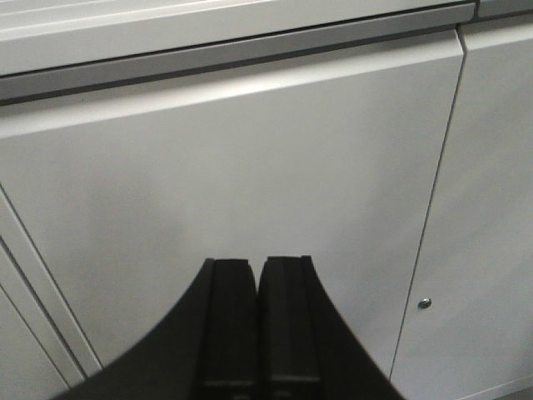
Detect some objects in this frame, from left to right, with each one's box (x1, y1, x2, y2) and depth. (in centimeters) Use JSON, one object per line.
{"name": "white cabinet", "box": [0, 31, 462, 372], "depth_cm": 38.0}
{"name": "white cabinet", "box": [392, 16, 533, 400], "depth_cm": 70.0}

